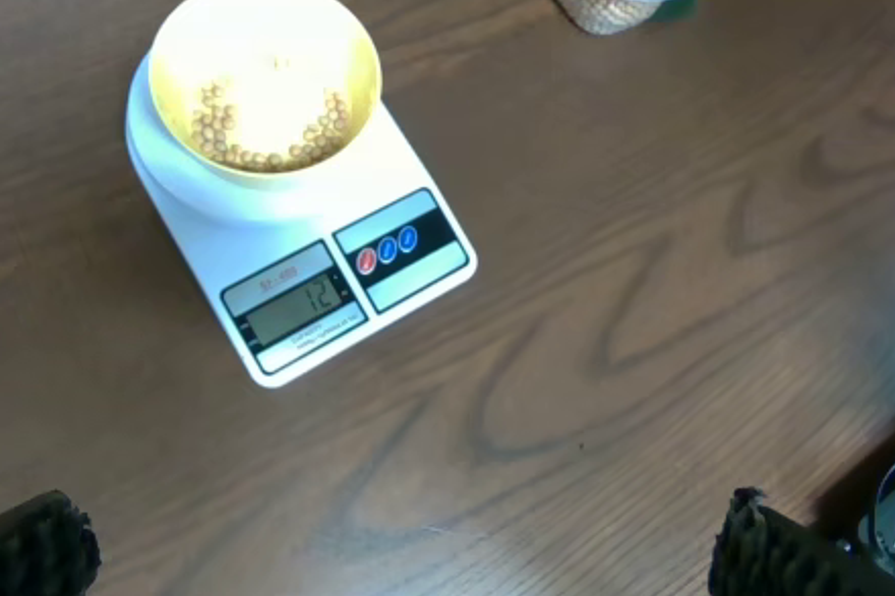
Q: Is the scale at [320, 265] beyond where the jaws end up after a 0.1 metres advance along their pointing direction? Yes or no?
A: yes
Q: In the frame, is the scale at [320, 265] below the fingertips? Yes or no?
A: No.
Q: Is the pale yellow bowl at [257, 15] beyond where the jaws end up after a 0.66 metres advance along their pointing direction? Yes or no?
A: no
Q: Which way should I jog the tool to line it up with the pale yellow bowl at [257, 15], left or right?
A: Pretty sure it's left.
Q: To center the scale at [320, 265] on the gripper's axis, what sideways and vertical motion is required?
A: To center the scale at [320, 265] on the tool axis, the gripper moves 2.0 inches to the left and 2.9 inches down.
